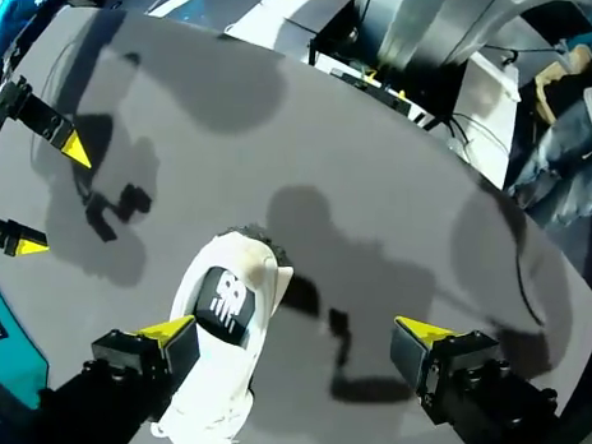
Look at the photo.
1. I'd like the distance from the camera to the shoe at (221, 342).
20.3 cm.
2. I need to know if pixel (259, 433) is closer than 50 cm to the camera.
Yes.
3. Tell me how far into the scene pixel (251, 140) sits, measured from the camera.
31.0 cm.
